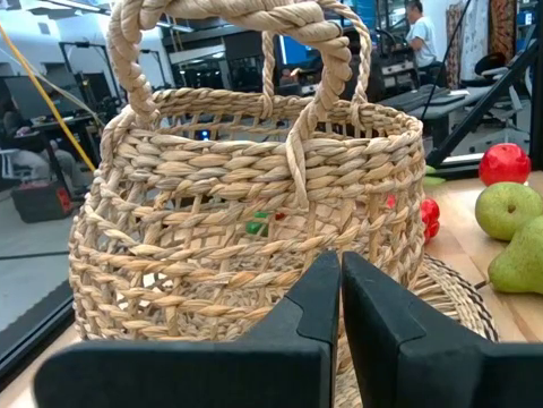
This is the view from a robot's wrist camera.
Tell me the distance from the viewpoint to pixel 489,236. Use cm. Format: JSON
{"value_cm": 46.0}

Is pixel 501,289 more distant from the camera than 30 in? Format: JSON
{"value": false}

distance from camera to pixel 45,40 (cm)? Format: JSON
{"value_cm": 449.1}

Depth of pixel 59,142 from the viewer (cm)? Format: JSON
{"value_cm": 431.1}

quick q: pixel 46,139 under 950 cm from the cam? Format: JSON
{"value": true}

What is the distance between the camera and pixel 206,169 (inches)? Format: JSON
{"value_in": 7.4}

